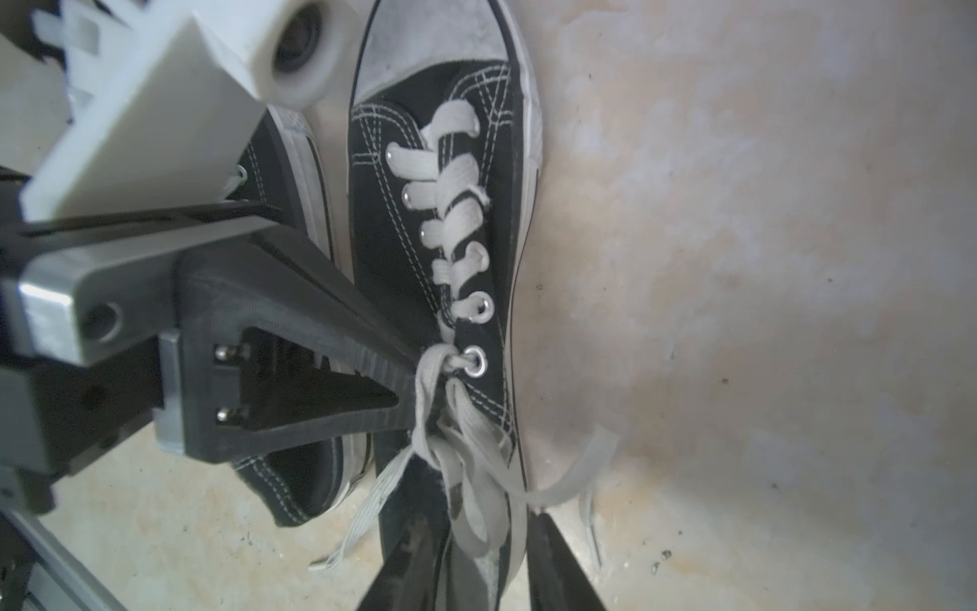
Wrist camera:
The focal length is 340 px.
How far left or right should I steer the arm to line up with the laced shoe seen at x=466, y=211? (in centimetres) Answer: left: 0.6 cm
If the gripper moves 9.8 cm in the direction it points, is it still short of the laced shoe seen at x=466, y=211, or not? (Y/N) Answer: N
